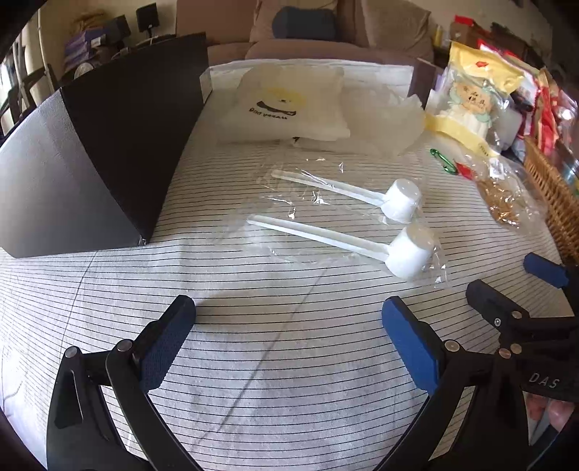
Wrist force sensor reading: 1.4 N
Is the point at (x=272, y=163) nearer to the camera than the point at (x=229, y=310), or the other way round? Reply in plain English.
The nearer to the camera, of the point at (x=229, y=310) and the point at (x=272, y=163), is the point at (x=229, y=310).

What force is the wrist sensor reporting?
1.4 N

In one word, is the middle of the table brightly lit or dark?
Bright

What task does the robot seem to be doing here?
It seems to be reaching for a bagged item on the table, perhaps to pick it up.

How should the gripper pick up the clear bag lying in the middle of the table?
Pinch it gently around the contents so the thin plastic doesn't slip or tear.

